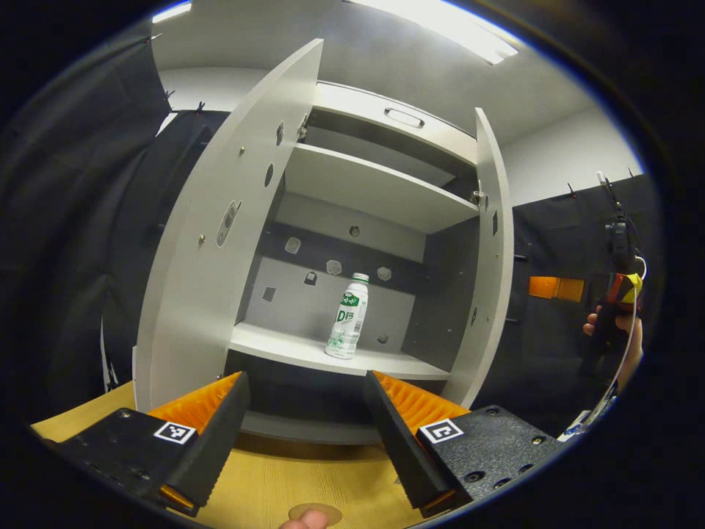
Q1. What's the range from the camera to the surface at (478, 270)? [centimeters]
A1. 47.4 centimeters

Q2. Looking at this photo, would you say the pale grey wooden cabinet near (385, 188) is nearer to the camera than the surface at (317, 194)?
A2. Yes

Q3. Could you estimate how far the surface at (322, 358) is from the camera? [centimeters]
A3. 42.2 centimeters

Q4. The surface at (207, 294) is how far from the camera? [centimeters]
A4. 19.0 centimeters

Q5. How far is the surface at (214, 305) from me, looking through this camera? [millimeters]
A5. 219 millimeters

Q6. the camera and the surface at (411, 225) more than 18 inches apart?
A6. Yes

